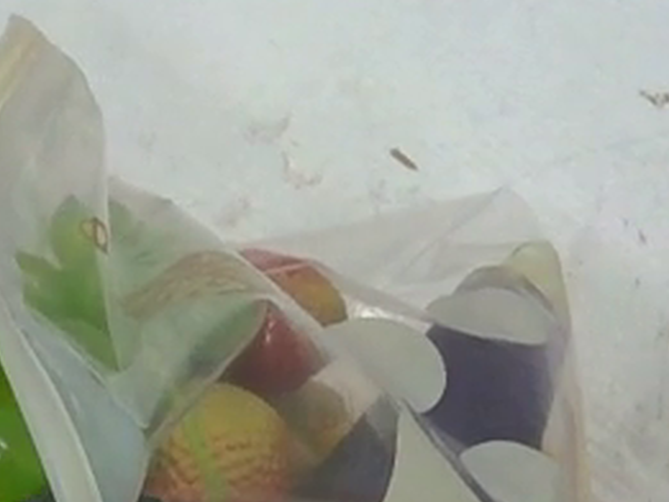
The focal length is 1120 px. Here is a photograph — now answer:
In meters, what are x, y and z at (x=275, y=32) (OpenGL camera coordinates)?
(-0.026, 0.089, -0.471)

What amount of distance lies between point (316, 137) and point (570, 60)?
9.8 centimetres

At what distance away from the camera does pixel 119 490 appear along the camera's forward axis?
12.1 cm

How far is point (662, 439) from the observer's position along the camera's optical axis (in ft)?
1.329

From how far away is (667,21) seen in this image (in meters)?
0.452

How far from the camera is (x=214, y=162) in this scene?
17.97 inches

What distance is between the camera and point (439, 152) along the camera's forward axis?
17.59 inches

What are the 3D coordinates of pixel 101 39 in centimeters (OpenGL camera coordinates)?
(-10.1, 9.1, -48.0)

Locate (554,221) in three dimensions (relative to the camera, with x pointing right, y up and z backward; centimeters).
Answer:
(7.8, 1.0, -43.3)

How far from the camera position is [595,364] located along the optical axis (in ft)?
1.364

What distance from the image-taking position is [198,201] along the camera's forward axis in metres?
0.451

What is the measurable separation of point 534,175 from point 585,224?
0.086 feet

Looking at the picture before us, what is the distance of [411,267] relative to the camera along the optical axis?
1.413 ft

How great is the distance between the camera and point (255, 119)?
0.460 m
